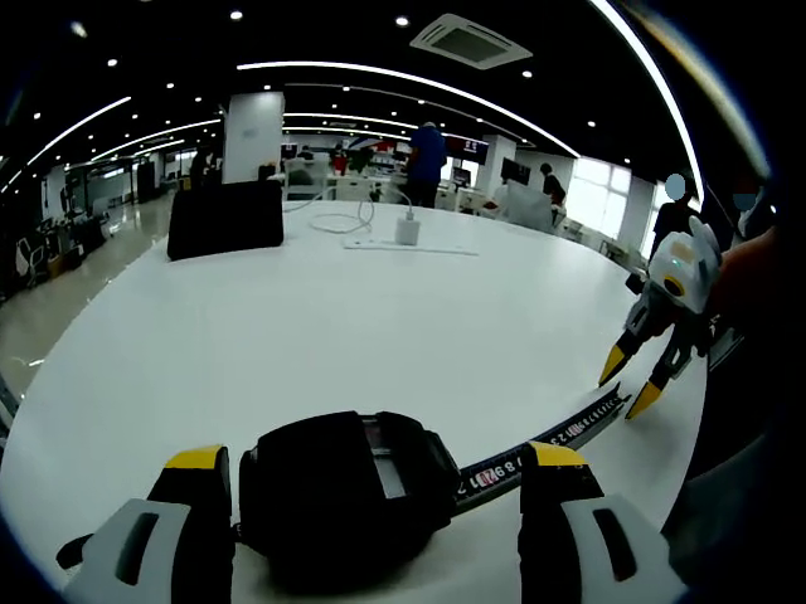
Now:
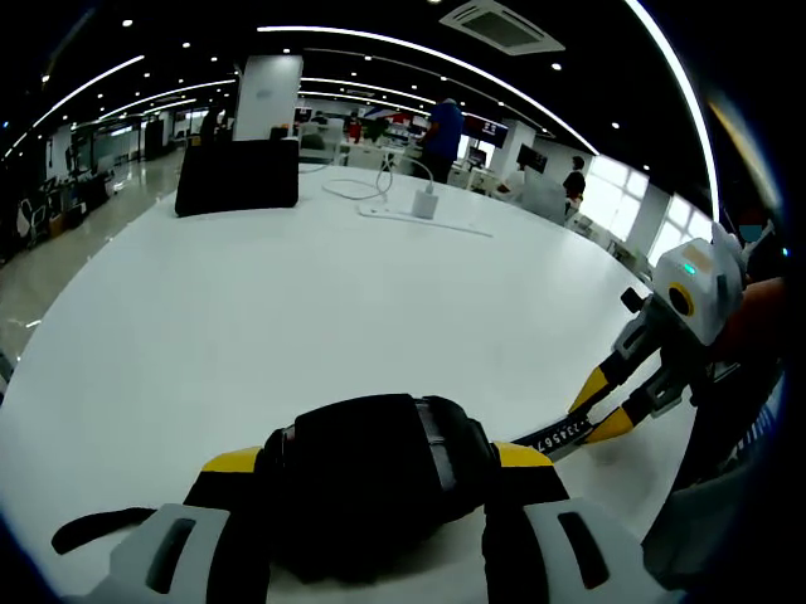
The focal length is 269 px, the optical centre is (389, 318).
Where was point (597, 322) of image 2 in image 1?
[595, 322]
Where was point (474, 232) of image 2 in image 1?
[459, 252]
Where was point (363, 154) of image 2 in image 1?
[350, 185]
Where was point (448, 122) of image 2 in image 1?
[429, 146]
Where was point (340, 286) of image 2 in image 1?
[325, 318]
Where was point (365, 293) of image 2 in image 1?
[350, 324]
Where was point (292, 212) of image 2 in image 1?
[279, 250]
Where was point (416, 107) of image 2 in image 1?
[398, 133]
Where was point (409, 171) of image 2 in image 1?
[397, 199]
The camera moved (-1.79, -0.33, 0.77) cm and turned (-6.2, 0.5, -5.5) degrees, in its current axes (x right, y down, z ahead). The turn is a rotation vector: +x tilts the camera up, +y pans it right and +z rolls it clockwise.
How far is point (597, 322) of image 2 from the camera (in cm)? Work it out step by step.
Same point in image 1: (595, 322)
Lens distortion: too large to triangulate
Depth by eye ~ 35.5 cm
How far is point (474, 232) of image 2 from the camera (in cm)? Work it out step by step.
Same point in image 1: (459, 252)
Lens distortion: small
Corrected for the turn = (459, 252) rotated by (6.2, -0.5, 5.5) degrees = (466, 228)
Parallax in x = 466 - 474 = -8 px, too small to triangulate
Depth by eye ~ 52.8 cm
